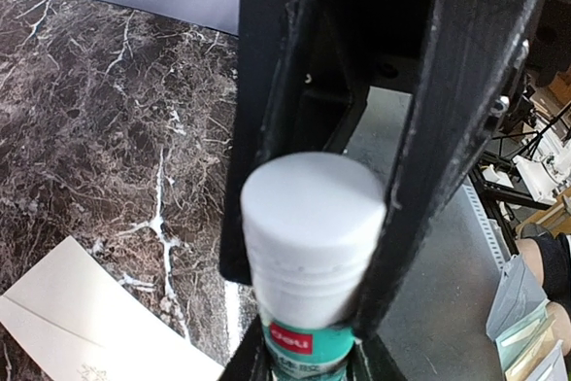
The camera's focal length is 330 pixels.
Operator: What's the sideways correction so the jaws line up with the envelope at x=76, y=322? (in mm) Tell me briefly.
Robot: It comes to 193 mm to the left.
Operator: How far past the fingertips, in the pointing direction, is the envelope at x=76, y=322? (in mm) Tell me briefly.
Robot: 69 mm from the fingertips.
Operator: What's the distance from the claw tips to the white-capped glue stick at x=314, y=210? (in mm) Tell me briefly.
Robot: Around 61 mm to the white-capped glue stick.
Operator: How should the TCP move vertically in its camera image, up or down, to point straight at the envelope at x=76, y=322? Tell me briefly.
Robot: Direction: down.
